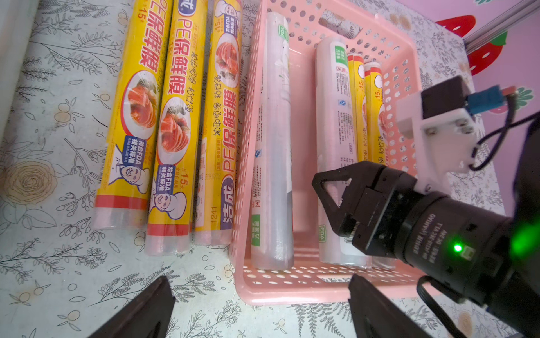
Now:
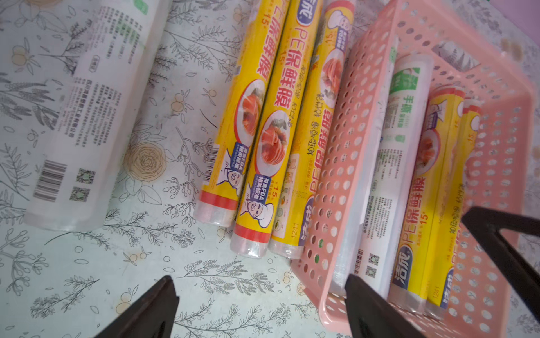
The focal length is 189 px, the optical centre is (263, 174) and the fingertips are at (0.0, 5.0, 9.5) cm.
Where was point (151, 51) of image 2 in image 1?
[9, 61]
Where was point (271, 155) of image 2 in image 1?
[172, 142]
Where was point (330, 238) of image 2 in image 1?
[247, 212]
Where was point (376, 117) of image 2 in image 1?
[280, 89]
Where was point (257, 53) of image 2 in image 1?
[137, 46]
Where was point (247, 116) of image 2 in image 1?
[136, 108]
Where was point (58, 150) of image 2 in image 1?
out of view
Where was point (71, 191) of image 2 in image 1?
out of view
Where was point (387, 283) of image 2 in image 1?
[339, 248]
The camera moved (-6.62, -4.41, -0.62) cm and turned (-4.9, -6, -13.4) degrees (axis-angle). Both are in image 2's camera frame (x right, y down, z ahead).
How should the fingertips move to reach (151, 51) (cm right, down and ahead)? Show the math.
Match in image 1: (9, 61)
Lens distortion: small
Without the rotation = (9, 61) rotated by (4.9, 6, 13.4) degrees = (75, 1)
Disparity in x = 75 - 151 = -76 px
Pixels from centre = 75 - 263 = -188 px
Depth = (focal length * move right - pixels from centre * move ahead) / disparity = (189 * (-6.62) - (-188) * (-0.62)) / (-76) = (-1251.18 - 116.56) / (-76) = -1367.74 / (-76) = 18.0 cm
Right of the camera ~ -10.7 cm
Down from the camera ~ -11.0 cm
Offset = (right, down, depth) - fingertips = (-10.7, -11.0, 18.0) - (0.0, 5.0, 9.5) = (-10.7, -16.0, 8.5) cm
Between the fingers? no
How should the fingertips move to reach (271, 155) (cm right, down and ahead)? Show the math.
Match in image 1: (172, 142)
Lens distortion: small
Without the rotation = (172, 142) rotated by (4.9, 6, 13.4) degrees = (205, 109)
Disparity in x = 205 - 271 = -66 px
Pixels from centre = 205 - 263 = -58 px
Depth = (focal length * move right - pixels from centre * move ahead) / disparity = (189 * (-6.62) - (-58) * (-0.62)) / (-66) = (-1251.18 - 35.96) / (-66) = -1287.14 / (-66) = 19.5 cm
Right of the camera = (x - centre x) * depth / focal length = (271 - 263) * 19.5 / 189 = 0.8 cm
Down from the camera = (y - centre y) * depth / focal length = (155 - 174) * 19.5 / 189 = -2.0 cm
Offset = (right, down, depth) - fingertips = (0.8, -2.0, 19.5) - (0.0, 5.0, 9.5) = (0.8, -7.0, 10.0) cm
Between the fingers? no
